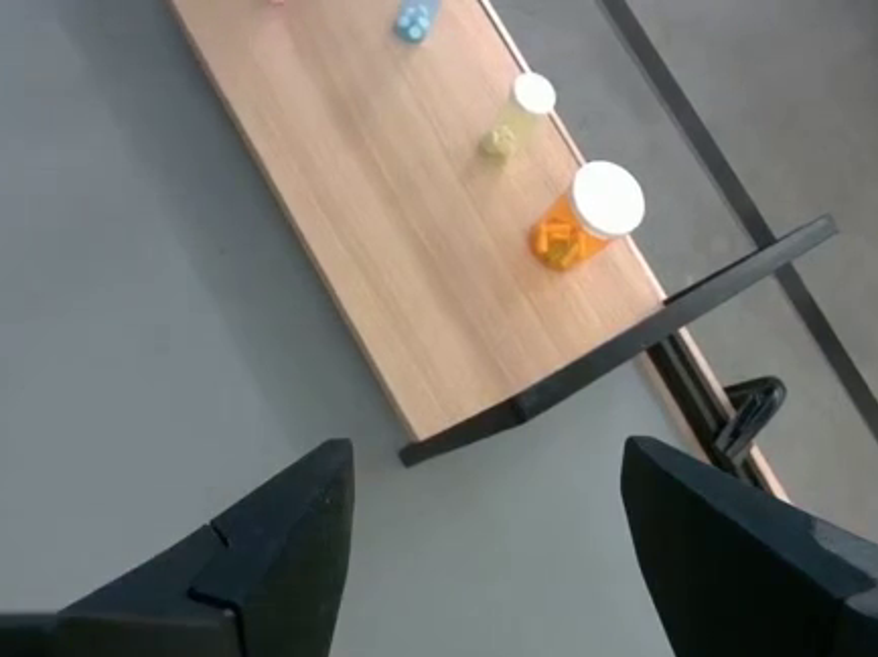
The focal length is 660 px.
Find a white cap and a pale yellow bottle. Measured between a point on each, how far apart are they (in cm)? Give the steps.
White cap: pixel (605, 189), depth ≈ 37.1 cm
Pale yellow bottle: pixel (530, 104), depth ≈ 37.4 cm
Offset across the image ≈ 6.5 cm
Depth offset = 37.4 - 37.1 = 0.3 cm
Straight-line distance = sqrt(offset across the image^2 + depth offset^2) = sqrt(6.5^2 + 0.3^2) = 6.5 cm
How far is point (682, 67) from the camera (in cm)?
167.0
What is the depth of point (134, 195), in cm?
39.9
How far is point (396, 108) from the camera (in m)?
0.418
